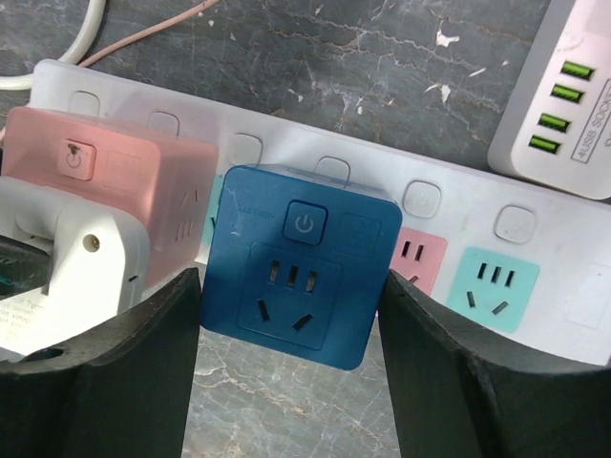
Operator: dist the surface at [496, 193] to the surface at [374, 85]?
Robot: 8.0 centimeters
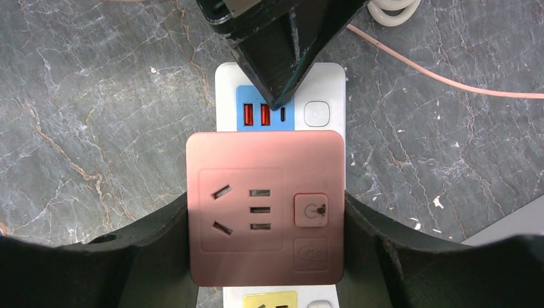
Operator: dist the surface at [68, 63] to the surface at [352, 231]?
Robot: 19.7 centimeters
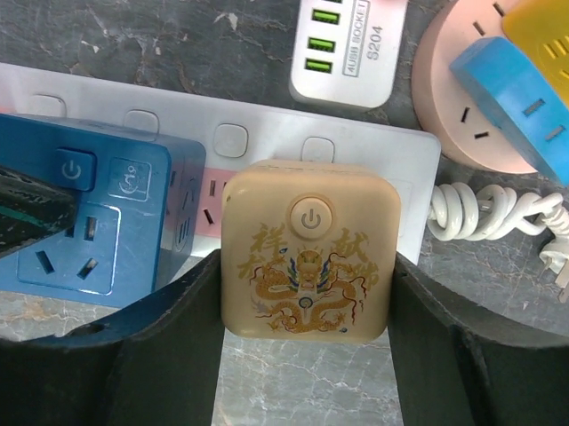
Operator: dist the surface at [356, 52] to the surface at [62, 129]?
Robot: 12.5 centimeters
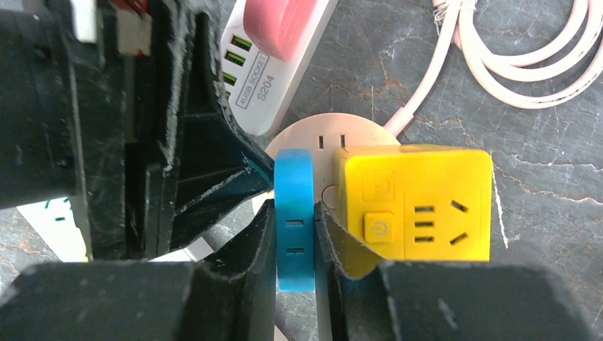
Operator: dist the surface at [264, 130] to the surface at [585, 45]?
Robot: 20.4 centimeters
